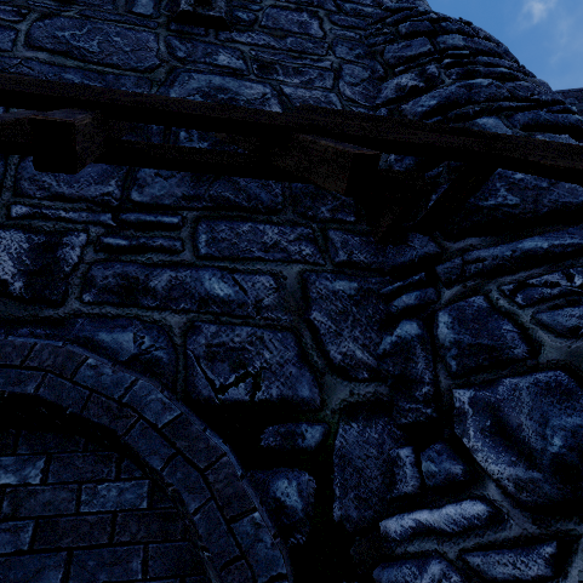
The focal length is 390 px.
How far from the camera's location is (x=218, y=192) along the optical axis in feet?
9.68

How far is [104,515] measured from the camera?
105 inches

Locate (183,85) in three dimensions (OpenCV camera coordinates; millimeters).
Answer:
(-1034, -1972, 3461)

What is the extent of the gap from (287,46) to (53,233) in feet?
11.3

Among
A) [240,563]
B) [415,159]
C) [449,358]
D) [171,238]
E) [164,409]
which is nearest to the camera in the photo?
[240,563]

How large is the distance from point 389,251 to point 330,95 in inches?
79.3

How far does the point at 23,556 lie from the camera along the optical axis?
2441 millimetres

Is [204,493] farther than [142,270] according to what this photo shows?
No

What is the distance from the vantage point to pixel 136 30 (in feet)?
12.1

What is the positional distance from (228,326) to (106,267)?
0.88m

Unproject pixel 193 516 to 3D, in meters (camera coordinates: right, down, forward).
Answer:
(-0.46, 1.03, 1.87)

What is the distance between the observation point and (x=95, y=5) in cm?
372

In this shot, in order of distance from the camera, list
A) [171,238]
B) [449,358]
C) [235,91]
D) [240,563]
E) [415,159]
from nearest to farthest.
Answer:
[240,563]
[449,358]
[171,238]
[415,159]
[235,91]

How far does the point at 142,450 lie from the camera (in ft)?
6.33

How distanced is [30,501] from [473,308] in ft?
10.2

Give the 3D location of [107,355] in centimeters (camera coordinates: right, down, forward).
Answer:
(-105, 36, 216)

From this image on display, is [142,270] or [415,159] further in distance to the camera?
[415,159]

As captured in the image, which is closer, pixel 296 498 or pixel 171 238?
pixel 296 498

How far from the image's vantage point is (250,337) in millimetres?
2458

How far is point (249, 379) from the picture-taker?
91.8 inches

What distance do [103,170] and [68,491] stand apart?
89.4 inches

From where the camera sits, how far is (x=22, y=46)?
314 cm

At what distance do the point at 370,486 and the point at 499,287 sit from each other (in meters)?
1.40
